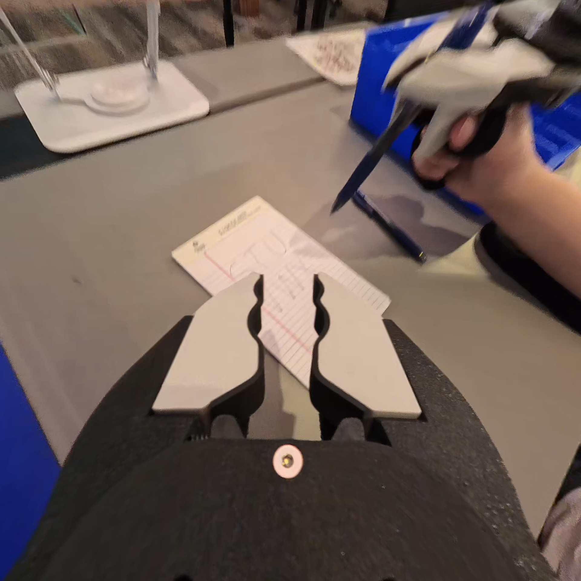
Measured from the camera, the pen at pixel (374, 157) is 17.7 centimetres away.
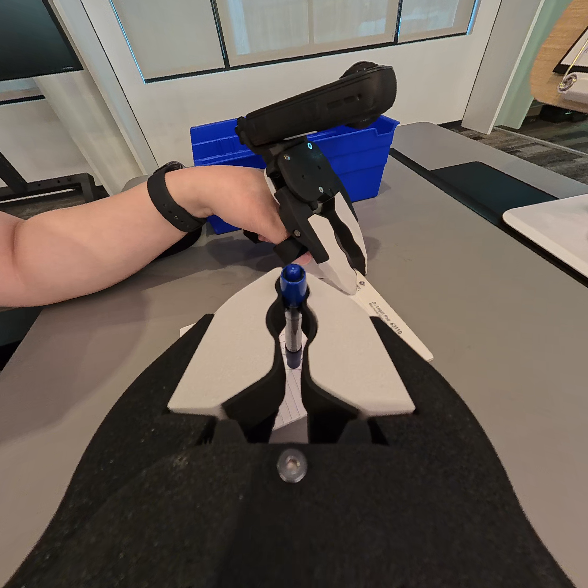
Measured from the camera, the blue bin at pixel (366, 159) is 34.4 centimetres away.
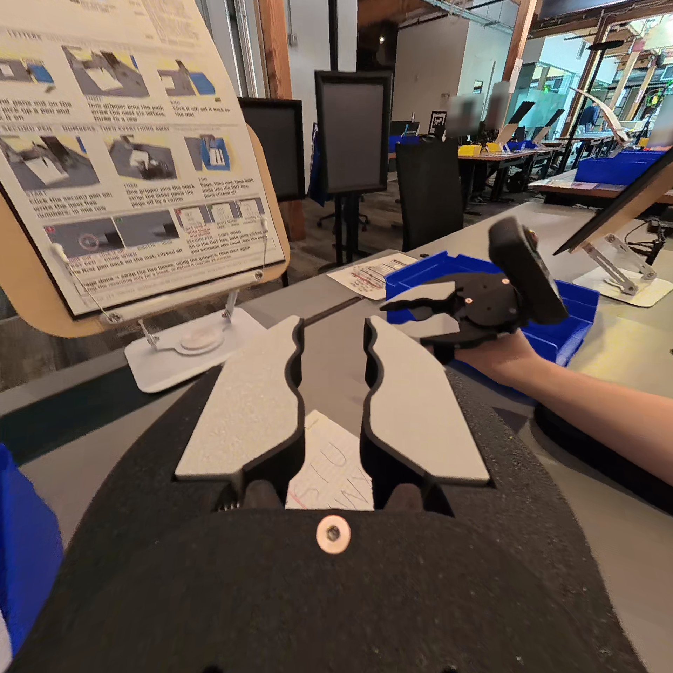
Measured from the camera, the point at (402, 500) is 5.8 centimetres away.
